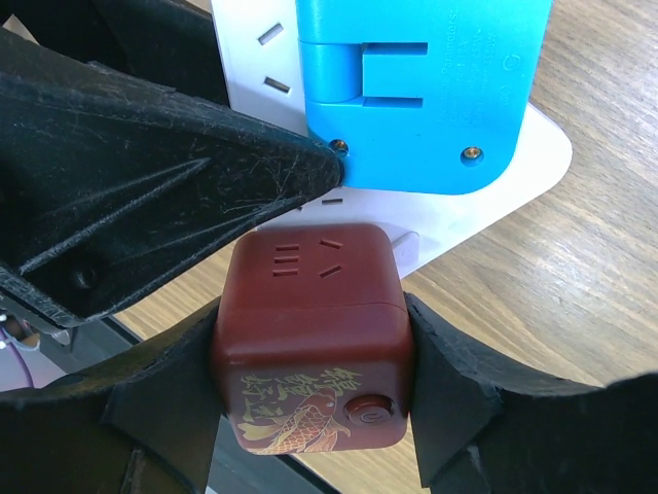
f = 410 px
which nearer the spot at 300,45 or the spot at 245,106 = the spot at 300,45
depth at the spot at 287,98 = 11.9 cm
the spot at 142,305 distance to camera = 34.8 cm
the spot at 248,393-to-spot at 460,296 depth gap = 11.3 cm
measured depth of the spot at 490,143 = 10.0 cm
distance the spot at 490,143 to the spot at 245,106 = 7.2 cm
